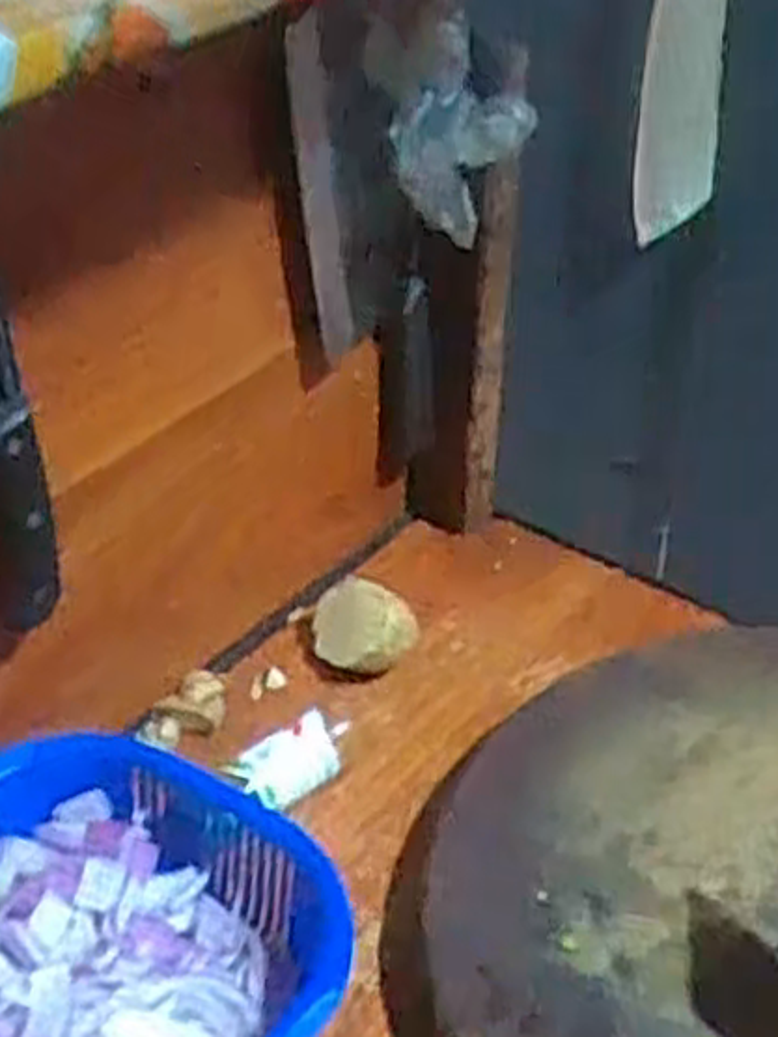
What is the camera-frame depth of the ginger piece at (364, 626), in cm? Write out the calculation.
Opposite edges: (309, 626), (419, 626)
True span parallel to the image plane ~ 6.5 cm
Span in the image = 419 - 309 = 110 px
Focal length ~ 1320 px
Depth = focal length * true span / span in the image = 1320 * 6.5 / 110 = 78.0 cm
